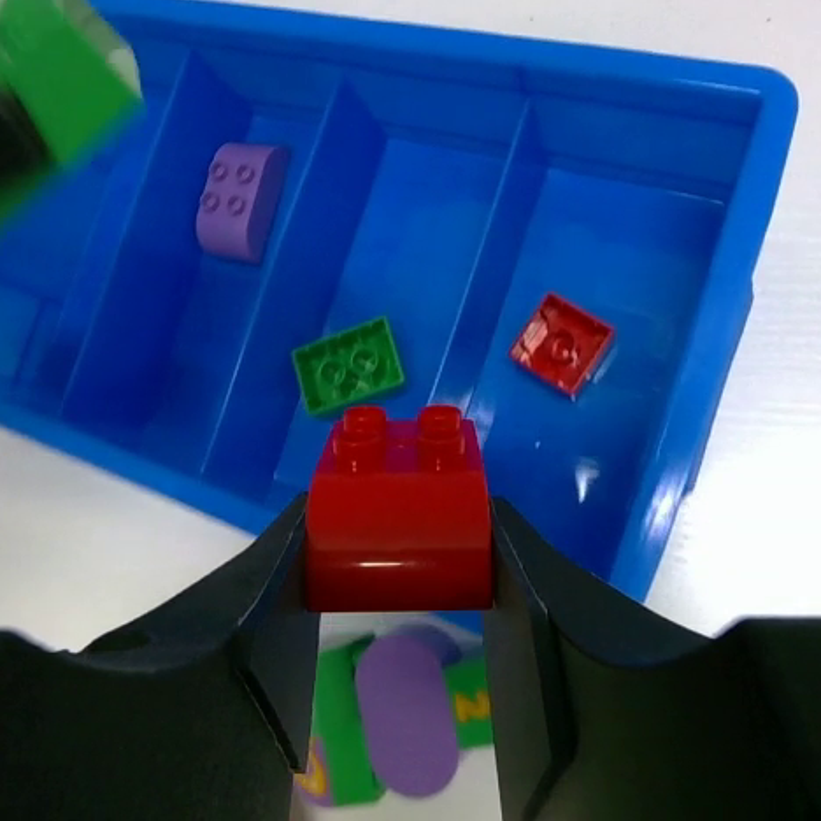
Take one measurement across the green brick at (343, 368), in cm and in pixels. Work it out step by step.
Real span ≈ 4.6 cm
Endpoints: (301, 384), (395, 350)
Span in the image = √((395 − 301)² + (384 − 350)²) = 100 px
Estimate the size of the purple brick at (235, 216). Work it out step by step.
Real span ≈ 5.7 cm
Endpoints: (225, 257), (253, 145)
Span in the image = √((253 − 225)² + (257 − 145)²) = 115 px
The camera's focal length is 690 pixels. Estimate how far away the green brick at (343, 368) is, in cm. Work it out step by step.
Distance from the camera = focal length × real span ÷ span in the image = 690 × 4.6 ÷ 100 = 31.7 cm
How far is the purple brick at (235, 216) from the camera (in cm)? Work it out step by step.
Distance from the camera = focal length × real span ÷ span in the image = 690 × 5.7 ÷ 115 = 34.2 cm
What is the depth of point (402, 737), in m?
0.274
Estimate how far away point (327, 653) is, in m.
0.286
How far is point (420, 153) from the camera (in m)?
0.334
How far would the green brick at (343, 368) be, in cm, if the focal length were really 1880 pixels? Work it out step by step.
Distance from the camera = focal length × real span ÷ span in the image = 1880 × 4.6 ÷ 100 = 86.5 cm
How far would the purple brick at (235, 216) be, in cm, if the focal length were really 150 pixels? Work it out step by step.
Distance from the camera = focal length × real span ÷ span in the image = 150 × 5.7 ÷ 115 = 7.4 cm
